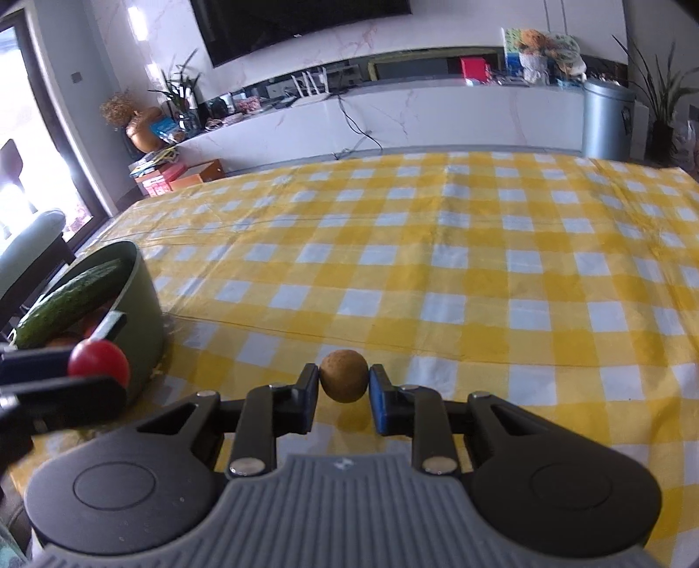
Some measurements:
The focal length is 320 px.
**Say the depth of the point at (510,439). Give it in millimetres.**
61 mm.

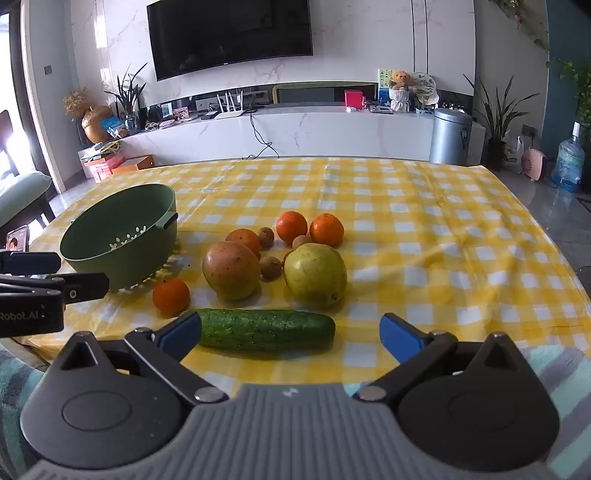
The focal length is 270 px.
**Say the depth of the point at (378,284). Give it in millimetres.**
311 mm.

